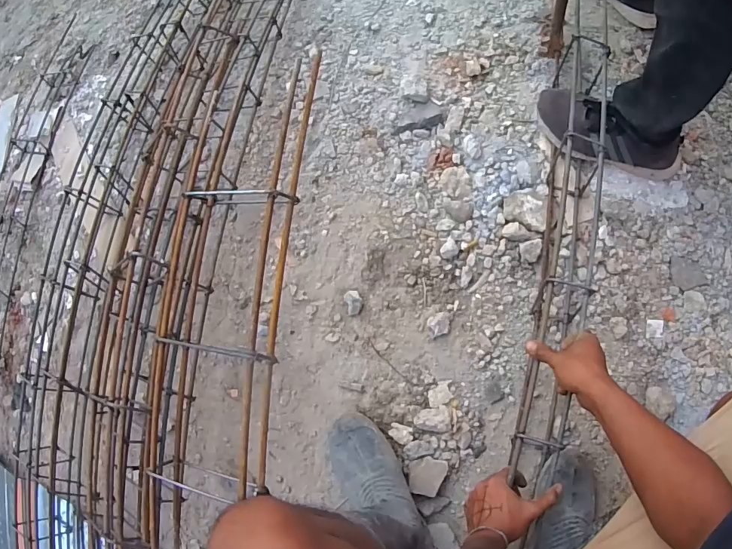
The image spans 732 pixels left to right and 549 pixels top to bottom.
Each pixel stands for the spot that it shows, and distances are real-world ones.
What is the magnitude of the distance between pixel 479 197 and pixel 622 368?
0.370 meters

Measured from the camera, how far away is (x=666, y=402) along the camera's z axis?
576mm

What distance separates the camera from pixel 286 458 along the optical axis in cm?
72.0

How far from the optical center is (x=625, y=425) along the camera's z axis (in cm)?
38.0

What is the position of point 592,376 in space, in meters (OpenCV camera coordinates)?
(0.244, 0.115, 0.455)

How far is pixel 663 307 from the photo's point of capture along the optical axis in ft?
2.100

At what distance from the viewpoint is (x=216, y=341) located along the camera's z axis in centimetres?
79.0

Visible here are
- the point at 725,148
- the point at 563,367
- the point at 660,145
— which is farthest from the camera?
the point at 725,148

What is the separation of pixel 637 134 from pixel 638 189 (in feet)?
0.440

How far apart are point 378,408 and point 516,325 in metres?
0.251

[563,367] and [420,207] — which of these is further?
[420,207]

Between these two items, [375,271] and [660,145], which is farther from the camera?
[375,271]

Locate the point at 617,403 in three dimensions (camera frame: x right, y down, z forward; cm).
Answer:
(25.1, 13.5, 40.6)

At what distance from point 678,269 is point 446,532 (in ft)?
1.847

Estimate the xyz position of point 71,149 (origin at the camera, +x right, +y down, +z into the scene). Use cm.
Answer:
(-73.4, -29.2, 94.8)

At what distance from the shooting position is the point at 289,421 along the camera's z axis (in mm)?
736

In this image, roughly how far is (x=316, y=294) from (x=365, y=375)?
161 millimetres

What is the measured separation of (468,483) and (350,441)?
0.646ft

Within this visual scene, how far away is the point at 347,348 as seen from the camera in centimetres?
74.6

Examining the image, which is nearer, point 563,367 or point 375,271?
point 563,367

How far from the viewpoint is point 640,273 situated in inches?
26.11

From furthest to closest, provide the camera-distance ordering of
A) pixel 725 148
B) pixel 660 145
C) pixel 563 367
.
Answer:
pixel 725 148, pixel 660 145, pixel 563 367

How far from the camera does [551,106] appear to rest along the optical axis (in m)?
0.676
